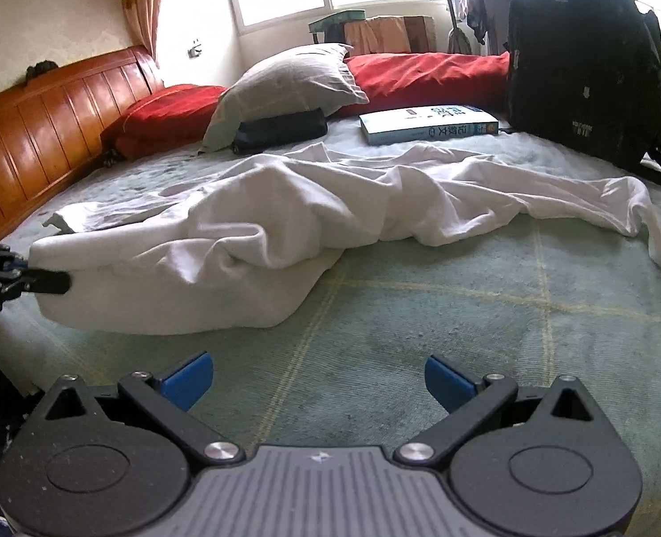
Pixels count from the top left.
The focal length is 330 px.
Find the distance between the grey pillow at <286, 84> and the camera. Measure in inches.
28.5 inches

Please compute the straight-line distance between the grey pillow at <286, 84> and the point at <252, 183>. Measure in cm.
63.0 centimetres

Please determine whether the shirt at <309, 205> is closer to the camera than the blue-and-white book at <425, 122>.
yes

